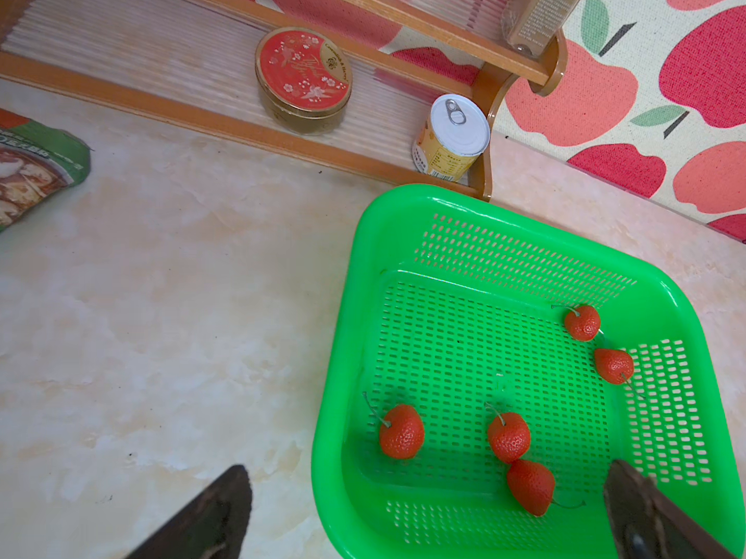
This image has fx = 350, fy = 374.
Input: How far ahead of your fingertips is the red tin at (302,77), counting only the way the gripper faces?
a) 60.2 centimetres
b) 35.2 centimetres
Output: b) 35.2 centimetres
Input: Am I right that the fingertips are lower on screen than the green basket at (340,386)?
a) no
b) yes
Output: b) yes
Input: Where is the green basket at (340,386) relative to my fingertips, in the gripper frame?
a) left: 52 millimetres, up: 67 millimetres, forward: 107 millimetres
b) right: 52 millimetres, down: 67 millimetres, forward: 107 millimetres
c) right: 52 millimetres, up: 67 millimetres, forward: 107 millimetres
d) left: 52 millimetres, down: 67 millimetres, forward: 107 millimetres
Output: d) left: 52 millimetres, down: 67 millimetres, forward: 107 millimetres
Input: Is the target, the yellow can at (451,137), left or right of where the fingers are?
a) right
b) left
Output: a) right
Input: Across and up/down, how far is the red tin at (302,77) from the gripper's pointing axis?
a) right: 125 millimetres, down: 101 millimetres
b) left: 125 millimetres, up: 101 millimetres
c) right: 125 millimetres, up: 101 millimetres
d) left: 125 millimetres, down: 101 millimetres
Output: b) left: 125 millimetres, up: 101 millimetres
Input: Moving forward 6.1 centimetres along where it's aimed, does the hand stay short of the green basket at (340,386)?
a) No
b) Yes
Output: b) Yes
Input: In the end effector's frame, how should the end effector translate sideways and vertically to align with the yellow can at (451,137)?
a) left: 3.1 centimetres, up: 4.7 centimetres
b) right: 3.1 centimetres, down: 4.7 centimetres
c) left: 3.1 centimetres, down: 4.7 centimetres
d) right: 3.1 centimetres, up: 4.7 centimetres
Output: d) right: 3.1 centimetres, up: 4.7 centimetres
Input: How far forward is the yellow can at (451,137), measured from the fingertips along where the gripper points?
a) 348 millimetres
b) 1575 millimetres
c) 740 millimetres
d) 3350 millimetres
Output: a) 348 millimetres
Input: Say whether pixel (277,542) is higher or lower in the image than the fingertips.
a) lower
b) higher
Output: a) lower
